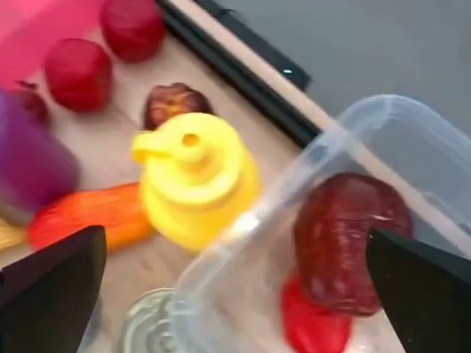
Operator: Suppose a lens blur is added that grows stronger with distance from the camera. Which of the ridged orange-red pepper @ column 108, row 206 or the yellow bottle @ column 200, row 178 would be more blurred?
Robot: The ridged orange-red pepper
Operator: Hit the red pepper @ column 317, row 329 sideways toward the farthest side edge of the frame. Which way is that, left or right?
Robot: Left
Operator: Reading the picture as a north-up map, is the fruit @ column 79, row 71 further north than the ridged orange-red pepper @ column 108, row 206?
Robot: Yes
Operator: If the robot finishes with the red pepper @ column 317, row 329 and moves on to the ridged orange-red pepper @ column 108, row 206, is its sideways motion in the image to the left or right?
Robot: Left
Operator: Which of the ridged orange-red pepper @ column 108, row 206 or the fruit @ column 79, row 71 sits with a smaller gap to the image's lower border?
Robot: The ridged orange-red pepper
Operator: If the frame were rotated by one half-turn, where would the fruit @ column 79, row 71 sit relative to the yellow bottle @ column 200, row 178, left or right?
Robot: Right
